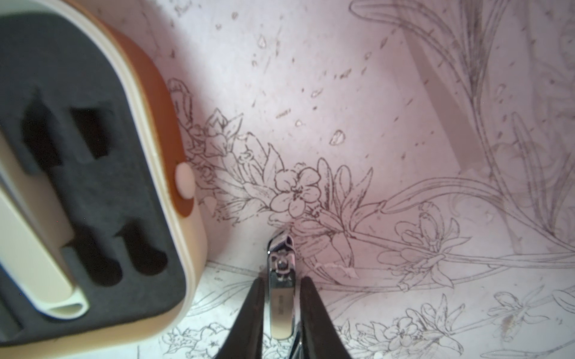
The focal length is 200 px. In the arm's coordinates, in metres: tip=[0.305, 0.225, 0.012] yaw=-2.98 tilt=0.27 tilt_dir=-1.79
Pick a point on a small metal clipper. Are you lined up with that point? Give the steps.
Small metal clipper: pixel (282, 298)
Going straight down, the gripper lands at: (284, 290)
Offset right in the image ≈ -0.002 m
Offset up in the image ≈ 0.002 m
Image right, in the arm's axes = (cos(yaw), sin(yaw)) = (cos(-2.98), sin(-2.98)) = (-0.987, -0.161)
Image up, in the arm's axes = (-sin(yaw), cos(yaw)) = (0.161, -0.987)
Move = offset right · image right + offset up · image up = -0.002 · (-0.987, -0.161) + 0.002 · (0.161, -0.987) = (0.002, -0.002) m
Goal = tip + move = (0.305, 0.225) + (0.002, -0.002) = (0.307, 0.223) m
Distance to move = √(0.002² + (-0.002)²) = 0.003 m
Lined up (within 0.02 m)? 0.003 < 0.02, so yes
